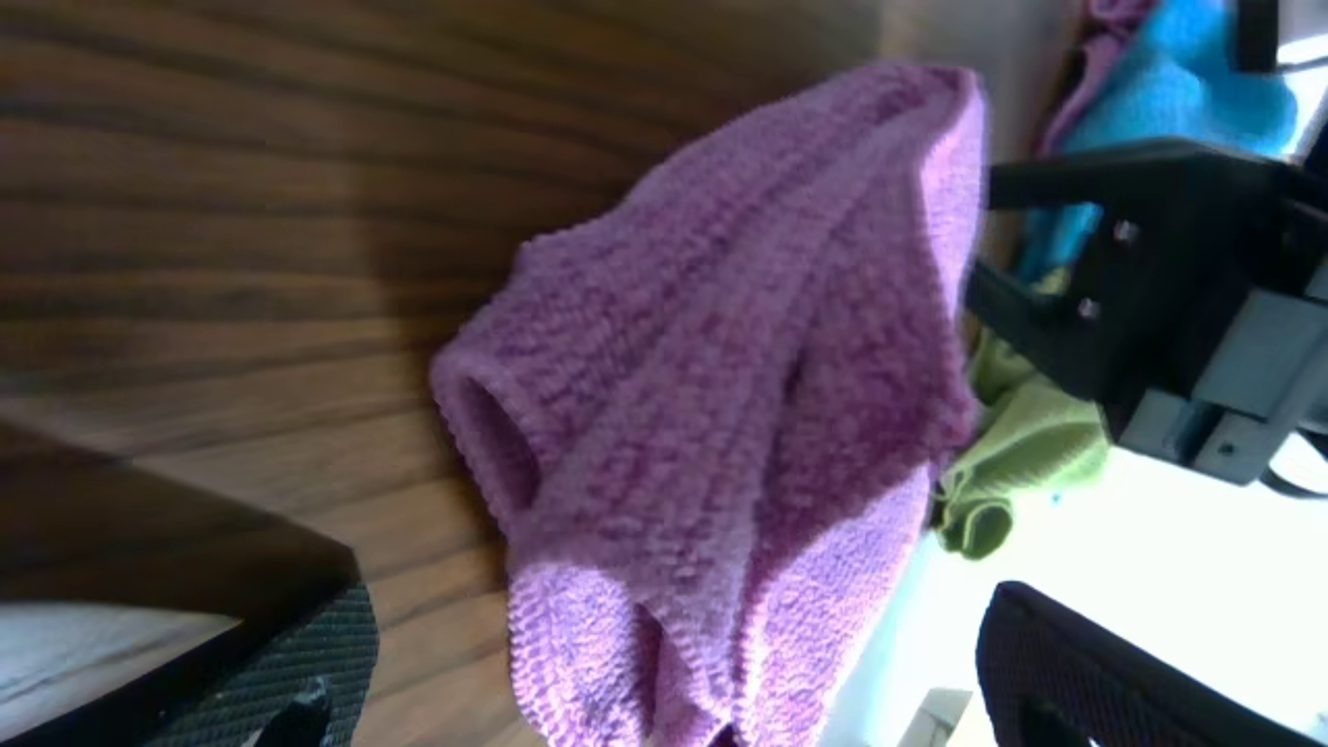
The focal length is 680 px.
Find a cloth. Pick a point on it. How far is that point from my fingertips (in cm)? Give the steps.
Where the fingertips would meet: at (663, 613), depth ≈ 9.5 cm
Cloth: at (702, 393), depth ≈ 8.1 cm
Forward = object depth - fingertip depth = 8.1 - 9.5 = -1.4 cm
Right of the fingertips ≈ 0.5 cm
Down from the fingertips ≈ -3.2 cm
Straight-line distance = √(forward² + right² + down²) = √((-1.4)² + 0.5² + (-3.2)²) = 3.5 cm
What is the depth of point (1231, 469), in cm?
14.7
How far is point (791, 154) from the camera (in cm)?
11.1
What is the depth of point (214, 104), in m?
0.065
